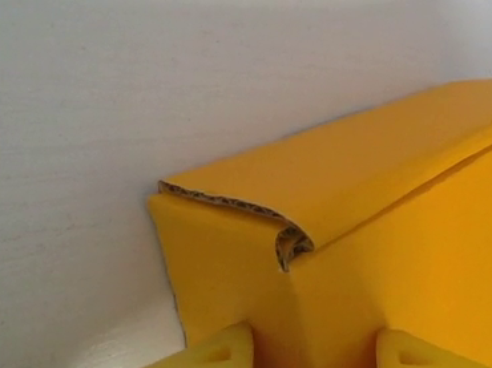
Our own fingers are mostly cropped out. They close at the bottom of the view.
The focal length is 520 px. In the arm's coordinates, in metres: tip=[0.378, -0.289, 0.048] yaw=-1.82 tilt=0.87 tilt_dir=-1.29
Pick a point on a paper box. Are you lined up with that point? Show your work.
Paper box: pixel (415, 214)
Spot straight below the gripper: (212, 320)
Offset right in the image ≈ 0.016 m
Offset up in the image ≈ 0.026 m
Image right, in the arm's axes = (cos(yaw), sin(yaw)) = (cos(-1.82), sin(-1.82)) = (-0.247, -0.969)
Image up, in the arm's axes = (-sin(yaw), cos(yaw)) = (0.969, -0.247)
Move = offset right × image right + offset up × image up = 0.016 × (-0.247, -0.969) + 0.026 × (0.969, -0.247) = (0.021, -0.022) m
Target = tip + move = (0.378, -0.289) + (0.021, -0.022) = (0.399, -0.311) m
Distance to move = √(0.021² + (-0.022)²) = 0.030 m
Lined up (within 0.02 m)? 0.030 ≥ 0.02, so no
